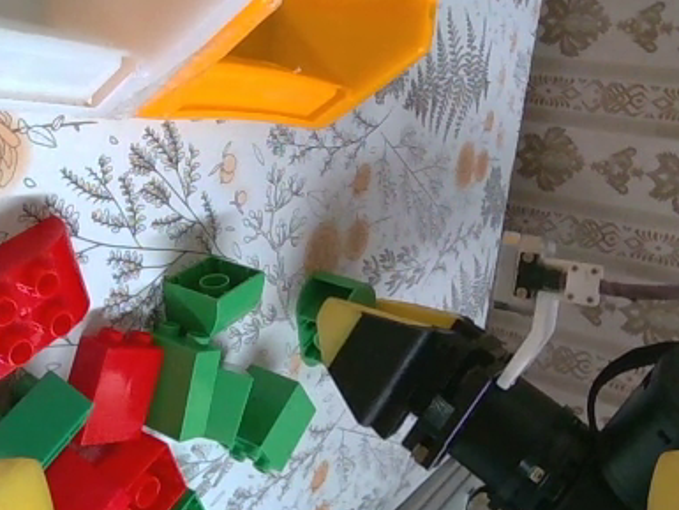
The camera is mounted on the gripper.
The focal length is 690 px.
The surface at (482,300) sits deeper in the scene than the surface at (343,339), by 13.4 inches.
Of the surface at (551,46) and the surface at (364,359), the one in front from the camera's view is the surface at (364,359).
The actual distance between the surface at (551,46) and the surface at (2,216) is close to 24.3 inches.
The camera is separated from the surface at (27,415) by 8.6 inches.
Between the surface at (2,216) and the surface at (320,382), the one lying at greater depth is the surface at (320,382).
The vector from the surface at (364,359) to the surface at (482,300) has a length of 14.7 inches.
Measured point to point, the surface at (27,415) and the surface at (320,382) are 9.4 inches apart.
